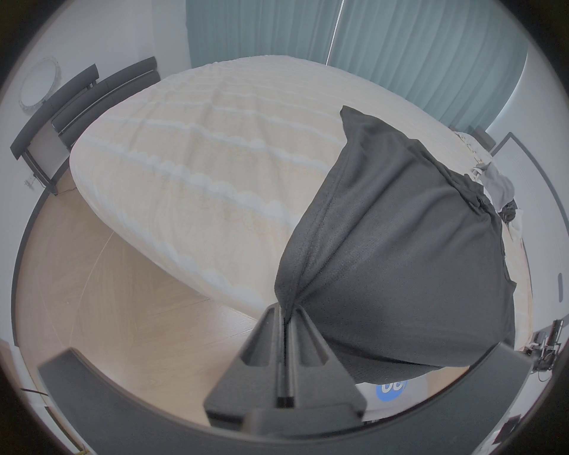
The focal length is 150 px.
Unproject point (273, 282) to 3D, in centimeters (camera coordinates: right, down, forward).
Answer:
(-0.8, 4.2, 11.3)

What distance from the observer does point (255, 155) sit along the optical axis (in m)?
0.160

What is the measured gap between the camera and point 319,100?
270mm

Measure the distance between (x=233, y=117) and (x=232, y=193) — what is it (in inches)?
5.88

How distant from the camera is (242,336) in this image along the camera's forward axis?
40.2 cm

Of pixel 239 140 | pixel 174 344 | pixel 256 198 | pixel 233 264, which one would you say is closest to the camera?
pixel 233 264

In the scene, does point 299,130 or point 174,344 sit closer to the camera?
point 299,130

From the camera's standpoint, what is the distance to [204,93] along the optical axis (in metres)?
0.234

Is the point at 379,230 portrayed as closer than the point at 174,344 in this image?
Yes

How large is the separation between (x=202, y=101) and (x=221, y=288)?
319 mm

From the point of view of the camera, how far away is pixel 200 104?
0.684ft

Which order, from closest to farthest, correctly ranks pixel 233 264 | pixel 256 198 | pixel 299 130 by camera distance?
pixel 233 264 < pixel 256 198 < pixel 299 130

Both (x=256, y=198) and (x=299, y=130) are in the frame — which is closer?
(x=256, y=198)

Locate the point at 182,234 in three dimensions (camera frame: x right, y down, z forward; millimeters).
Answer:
(-88, 6, 119)

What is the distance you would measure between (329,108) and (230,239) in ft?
1.013

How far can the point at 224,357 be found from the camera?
0.363 metres

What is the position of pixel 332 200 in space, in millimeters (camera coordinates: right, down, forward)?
(45, -25, 136)

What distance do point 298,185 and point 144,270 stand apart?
0.654m

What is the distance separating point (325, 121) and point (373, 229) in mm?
199

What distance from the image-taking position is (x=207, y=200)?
0.131 metres

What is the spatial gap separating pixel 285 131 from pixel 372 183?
0.431 ft

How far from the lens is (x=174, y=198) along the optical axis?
128 millimetres

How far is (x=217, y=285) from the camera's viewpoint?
0.114 m
